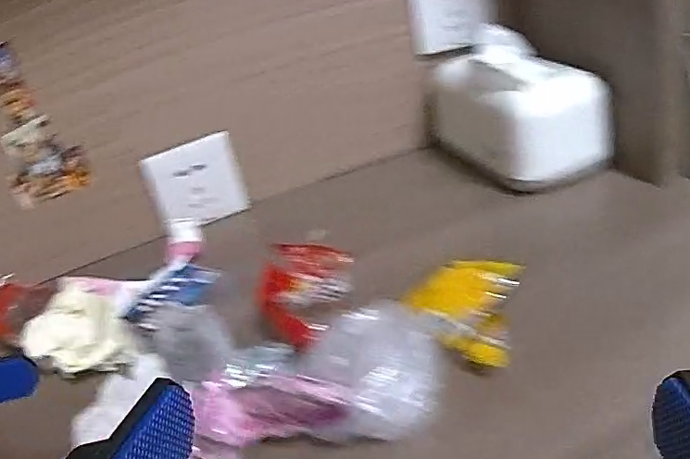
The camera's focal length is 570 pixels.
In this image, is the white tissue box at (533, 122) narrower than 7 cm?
No
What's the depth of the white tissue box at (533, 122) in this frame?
46 cm
